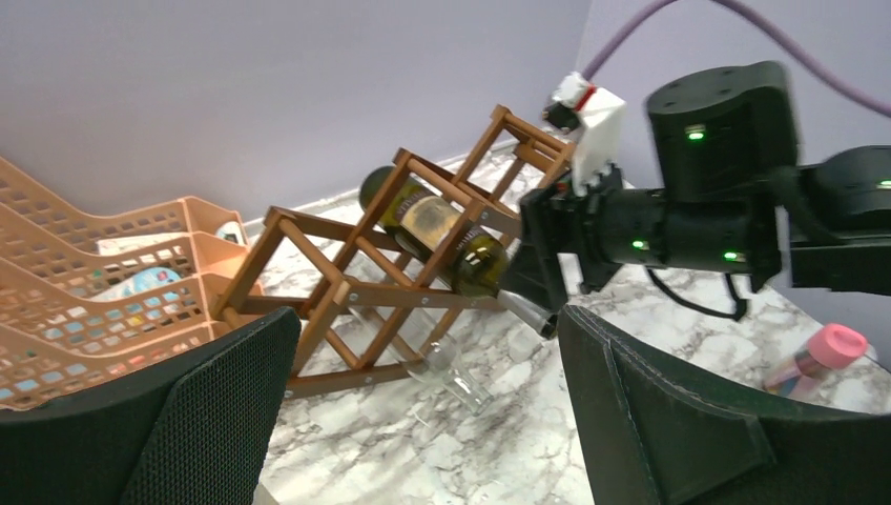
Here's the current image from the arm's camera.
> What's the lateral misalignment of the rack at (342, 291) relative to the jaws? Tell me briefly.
7.8cm to the left, approximately.
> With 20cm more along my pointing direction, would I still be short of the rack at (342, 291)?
No.
